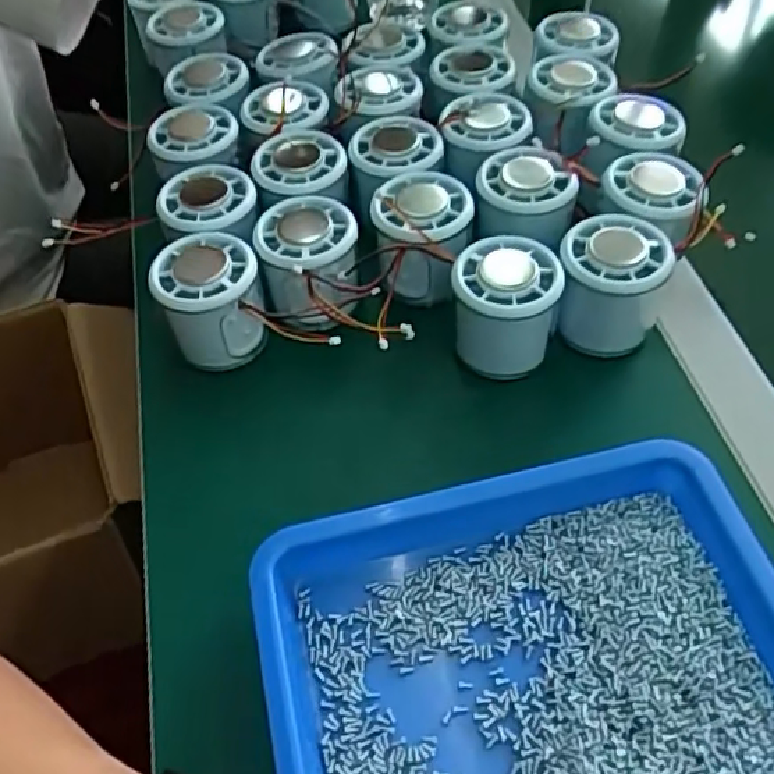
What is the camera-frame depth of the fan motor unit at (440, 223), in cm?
46.3
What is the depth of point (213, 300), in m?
0.417
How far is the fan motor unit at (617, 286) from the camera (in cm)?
44.0
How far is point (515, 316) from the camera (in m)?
0.401
